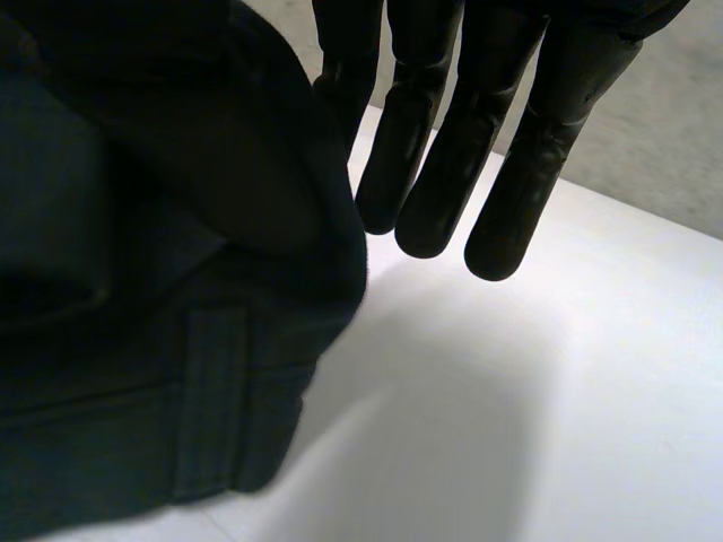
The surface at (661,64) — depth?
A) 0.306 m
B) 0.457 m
B
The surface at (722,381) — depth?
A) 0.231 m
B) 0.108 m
A
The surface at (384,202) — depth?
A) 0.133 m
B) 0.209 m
A
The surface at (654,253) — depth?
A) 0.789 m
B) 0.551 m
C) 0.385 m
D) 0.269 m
C
